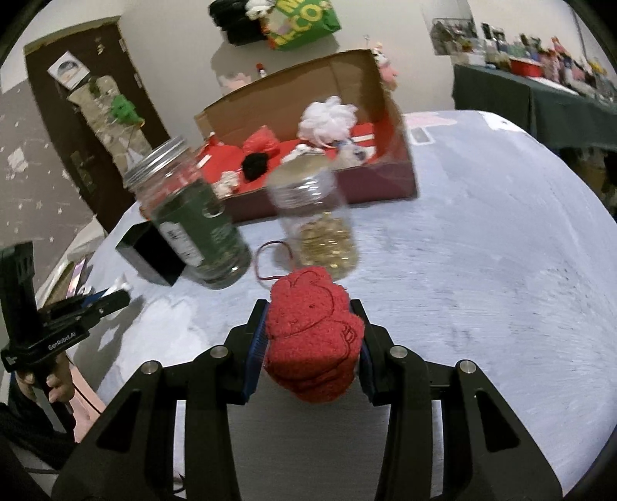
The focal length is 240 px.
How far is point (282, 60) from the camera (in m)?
0.964
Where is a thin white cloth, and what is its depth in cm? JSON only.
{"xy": [496, 270], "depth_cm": 11.7}
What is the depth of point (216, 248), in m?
0.176
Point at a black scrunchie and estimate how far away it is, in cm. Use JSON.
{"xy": [255, 162], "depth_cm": 31.9}
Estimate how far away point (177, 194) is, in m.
0.144
